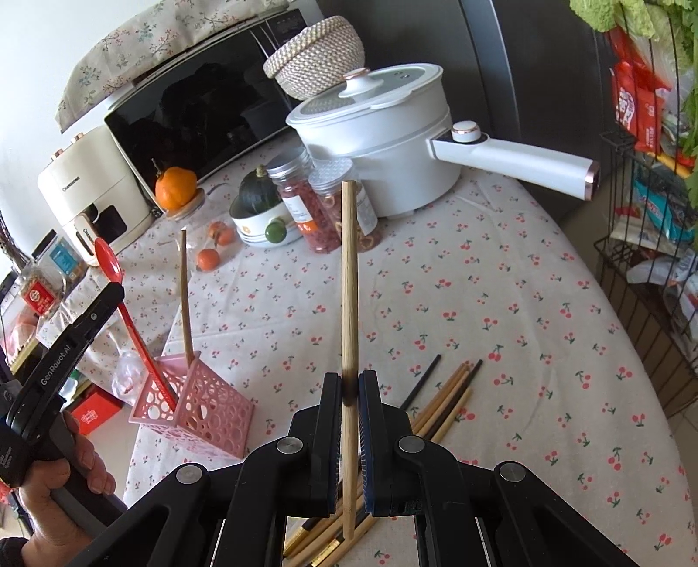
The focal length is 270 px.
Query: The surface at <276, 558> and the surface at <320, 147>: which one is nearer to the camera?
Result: The surface at <276, 558>.
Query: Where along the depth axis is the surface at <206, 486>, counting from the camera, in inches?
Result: 2.5 inches.
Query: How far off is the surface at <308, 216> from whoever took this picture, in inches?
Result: 16.7 inches.
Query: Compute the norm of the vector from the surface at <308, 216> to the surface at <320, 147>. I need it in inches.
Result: 3.7 inches.
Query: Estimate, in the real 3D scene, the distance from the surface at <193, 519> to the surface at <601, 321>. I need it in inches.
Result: 13.2 inches.
